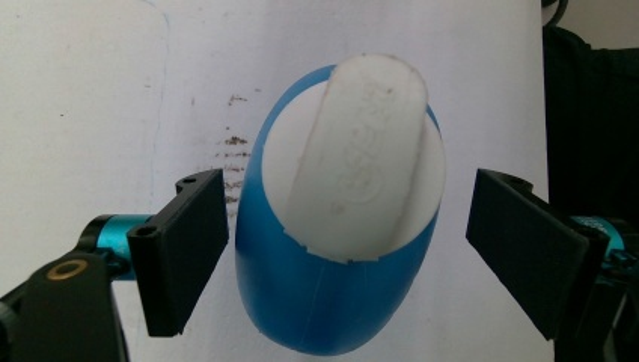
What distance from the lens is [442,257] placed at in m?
0.238

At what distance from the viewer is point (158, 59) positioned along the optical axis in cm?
25.7

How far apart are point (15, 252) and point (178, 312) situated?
0.253 m

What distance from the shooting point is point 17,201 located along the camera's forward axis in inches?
9.61

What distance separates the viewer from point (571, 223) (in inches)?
2.86

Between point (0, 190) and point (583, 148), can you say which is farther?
point (583, 148)

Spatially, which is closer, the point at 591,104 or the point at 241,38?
the point at 241,38

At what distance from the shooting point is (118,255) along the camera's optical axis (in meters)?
0.076

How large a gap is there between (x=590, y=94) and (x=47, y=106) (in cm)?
52.2

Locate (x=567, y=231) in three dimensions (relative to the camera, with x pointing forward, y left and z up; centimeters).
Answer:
(7.0, -5.3, -1.1)

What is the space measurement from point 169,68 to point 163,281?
0.760 feet

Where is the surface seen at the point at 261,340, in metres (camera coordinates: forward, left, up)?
(0.233, 0.042, -0.113)

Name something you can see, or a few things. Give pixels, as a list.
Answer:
- bottle (324, 302)

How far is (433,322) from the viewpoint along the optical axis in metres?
0.234

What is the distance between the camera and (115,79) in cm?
25.6

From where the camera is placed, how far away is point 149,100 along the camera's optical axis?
253 millimetres

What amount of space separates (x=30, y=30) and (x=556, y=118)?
20.28 inches

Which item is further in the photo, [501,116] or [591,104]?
[591,104]
